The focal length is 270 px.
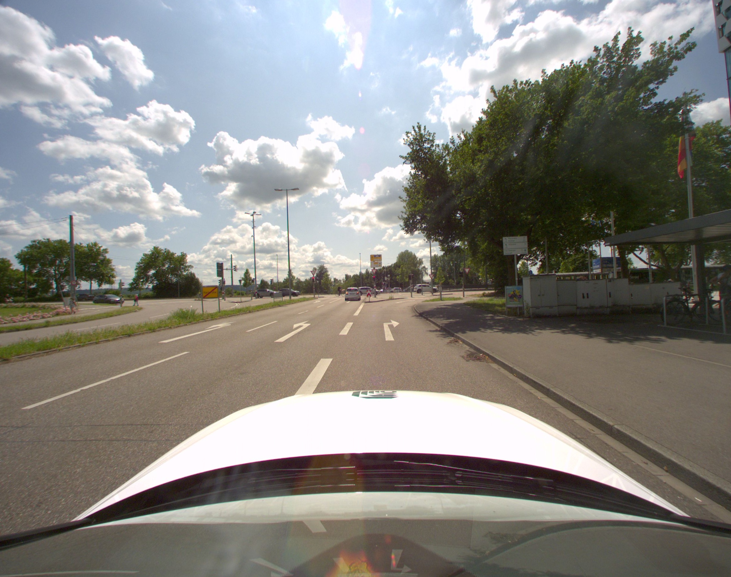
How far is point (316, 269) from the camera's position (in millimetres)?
41180

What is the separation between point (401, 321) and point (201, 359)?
770 centimetres

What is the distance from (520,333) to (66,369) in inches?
406

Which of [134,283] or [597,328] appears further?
[134,283]

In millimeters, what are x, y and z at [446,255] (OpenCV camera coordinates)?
(5858, -2369, 21234)

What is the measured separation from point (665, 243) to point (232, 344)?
12.8 m

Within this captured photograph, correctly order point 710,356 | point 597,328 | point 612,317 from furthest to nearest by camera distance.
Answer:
1. point 612,317
2. point 597,328
3. point 710,356

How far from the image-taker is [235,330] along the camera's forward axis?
32.5ft

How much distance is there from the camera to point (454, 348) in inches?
262

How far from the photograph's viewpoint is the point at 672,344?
18.1 ft

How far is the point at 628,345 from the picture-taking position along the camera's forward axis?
18.4 feet

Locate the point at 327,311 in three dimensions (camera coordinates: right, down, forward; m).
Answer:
(-2.80, 1.55, 17.71)

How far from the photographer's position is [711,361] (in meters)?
4.38

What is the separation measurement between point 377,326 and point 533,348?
18.2ft

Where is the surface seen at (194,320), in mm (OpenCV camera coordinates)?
(-8057, 1514, 12514)

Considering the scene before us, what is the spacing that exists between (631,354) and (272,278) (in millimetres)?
55789

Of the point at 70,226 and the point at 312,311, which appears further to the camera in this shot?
the point at 70,226

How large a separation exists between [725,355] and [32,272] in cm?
11436

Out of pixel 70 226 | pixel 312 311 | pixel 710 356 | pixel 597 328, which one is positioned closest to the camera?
pixel 710 356

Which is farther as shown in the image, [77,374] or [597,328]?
[597,328]

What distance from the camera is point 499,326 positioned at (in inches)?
352

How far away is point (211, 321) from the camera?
12.7 metres

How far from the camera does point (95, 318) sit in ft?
71.0
